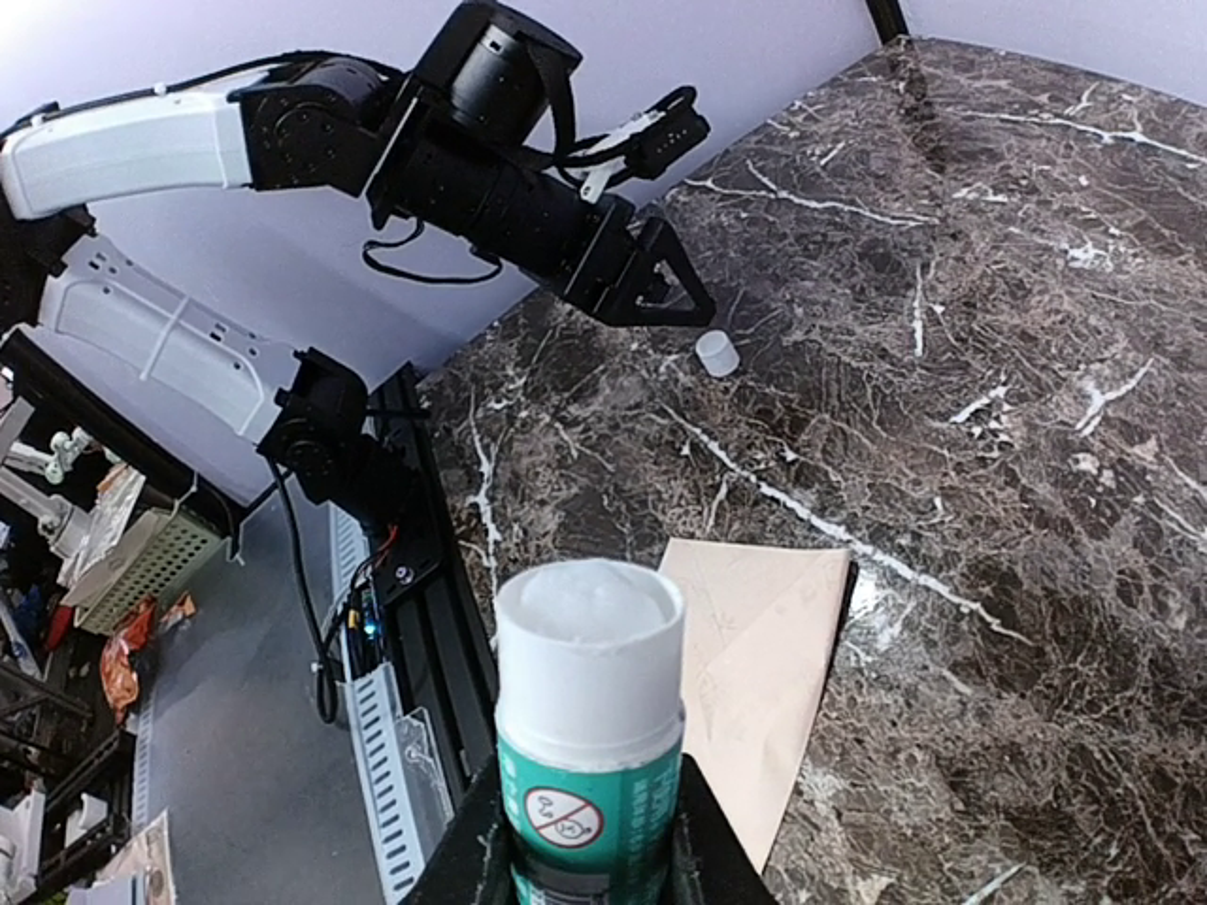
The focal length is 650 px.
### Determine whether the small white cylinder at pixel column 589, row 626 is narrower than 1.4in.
Yes.

